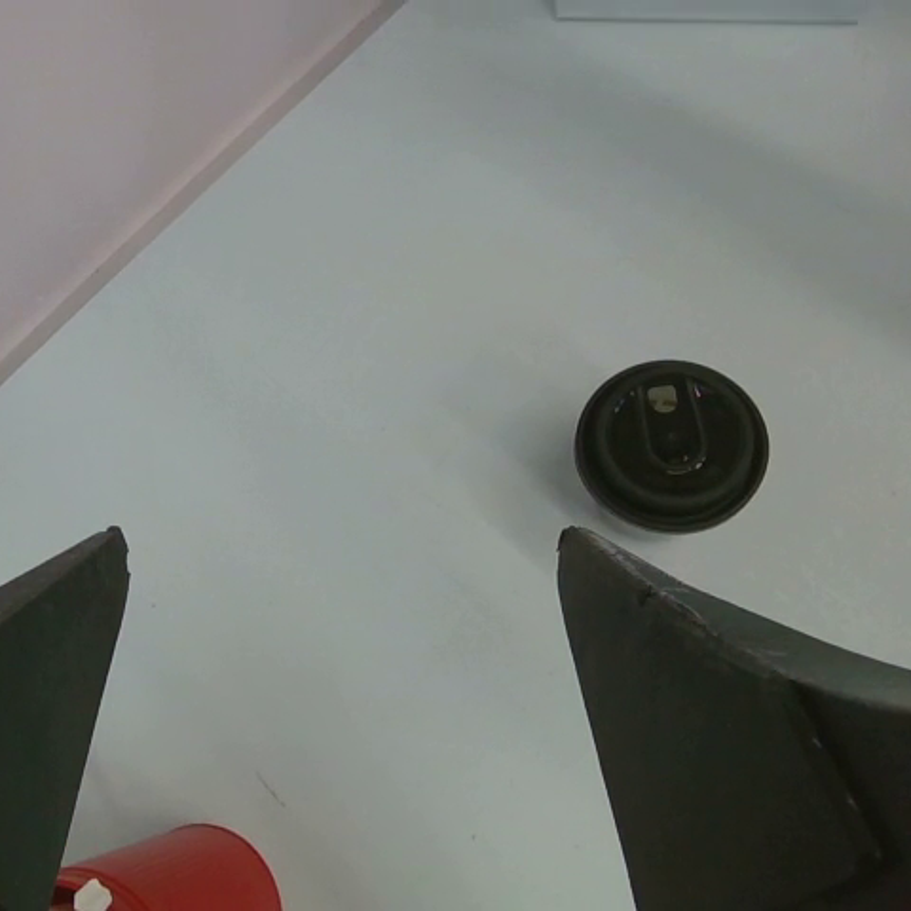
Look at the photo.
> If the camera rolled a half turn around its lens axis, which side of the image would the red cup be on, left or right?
Right.
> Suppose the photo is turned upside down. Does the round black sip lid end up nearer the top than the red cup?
No.
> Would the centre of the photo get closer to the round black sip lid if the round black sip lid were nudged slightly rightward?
No.
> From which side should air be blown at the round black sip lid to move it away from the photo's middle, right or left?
Left.
